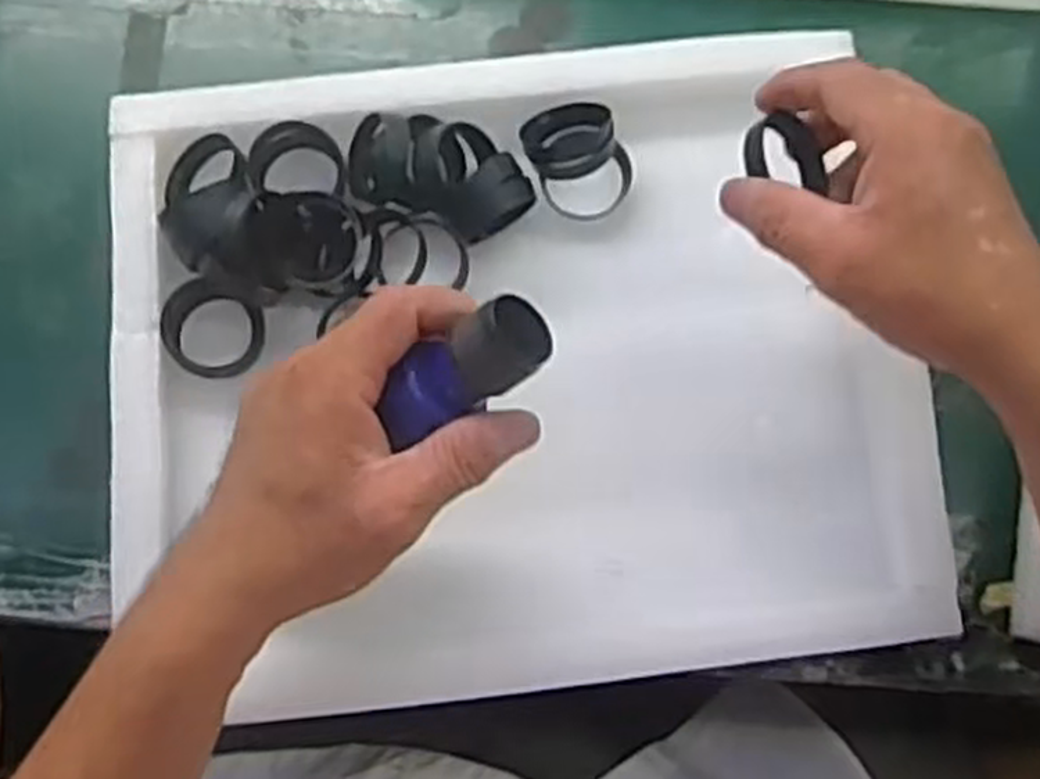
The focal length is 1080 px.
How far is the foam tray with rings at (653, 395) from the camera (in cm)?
49.0
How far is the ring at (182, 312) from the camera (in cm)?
48.8
